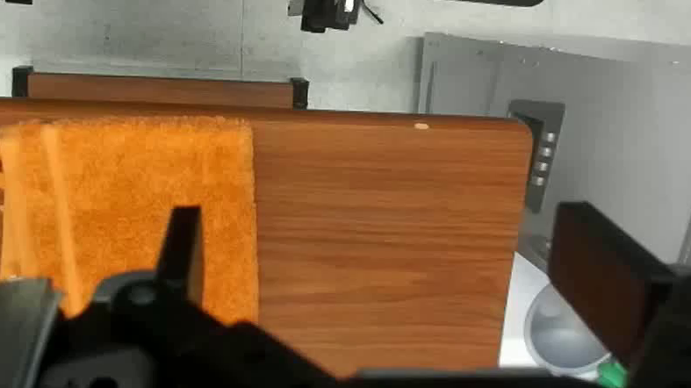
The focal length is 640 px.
Compute the depth of the spot at pixel (537, 68) in camera coordinates.
~33.2 inches
Compute the depth of the spot at pixel (292, 358) in camera coordinates.
~3.6 inches
Compute the depth of the spot at pixel (519, 26) in camera coordinates.
~50.1 inches
Compute the depth of the spot at pixel (651, 161) in camera coordinates.
~25.4 inches
